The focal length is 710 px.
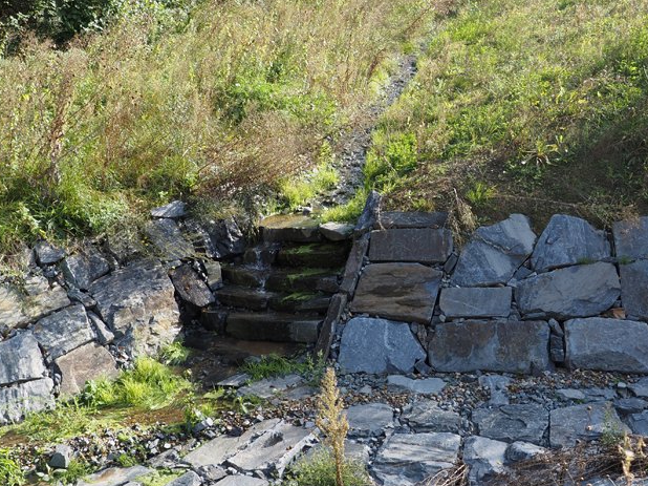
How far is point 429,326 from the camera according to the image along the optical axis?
5.61m

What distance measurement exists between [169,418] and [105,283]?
4.73 ft

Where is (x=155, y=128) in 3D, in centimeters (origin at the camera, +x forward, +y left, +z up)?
(710, 165, 113)

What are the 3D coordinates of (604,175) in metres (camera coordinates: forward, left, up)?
(6.06, -2.46, 0.59)

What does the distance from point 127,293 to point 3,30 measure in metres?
4.87

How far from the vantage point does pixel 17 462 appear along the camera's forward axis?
4.68 meters

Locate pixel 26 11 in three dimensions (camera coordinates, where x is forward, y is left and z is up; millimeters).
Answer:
(11718, 4782, 3754)

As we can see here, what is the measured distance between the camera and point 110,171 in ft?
21.4

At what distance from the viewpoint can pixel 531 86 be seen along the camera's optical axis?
25.6 ft

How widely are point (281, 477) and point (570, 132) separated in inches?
165

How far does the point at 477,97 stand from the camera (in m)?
8.25

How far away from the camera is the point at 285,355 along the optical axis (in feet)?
19.6

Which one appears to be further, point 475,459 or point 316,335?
point 316,335

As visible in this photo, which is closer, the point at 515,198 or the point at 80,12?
the point at 515,198

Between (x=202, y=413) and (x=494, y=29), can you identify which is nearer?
(x=202, y=413)

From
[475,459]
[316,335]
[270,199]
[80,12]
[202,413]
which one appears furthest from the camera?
[80,12]

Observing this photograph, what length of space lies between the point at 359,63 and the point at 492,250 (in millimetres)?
5313

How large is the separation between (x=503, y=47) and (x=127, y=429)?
7.55 metres

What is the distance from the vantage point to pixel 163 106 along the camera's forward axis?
24.3ft

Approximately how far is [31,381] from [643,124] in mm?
5442

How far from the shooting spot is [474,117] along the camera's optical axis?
7.62 m

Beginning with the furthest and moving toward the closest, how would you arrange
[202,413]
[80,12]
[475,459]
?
[80,12], [202,413], [475,459]

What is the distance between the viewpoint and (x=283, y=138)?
7.65 m
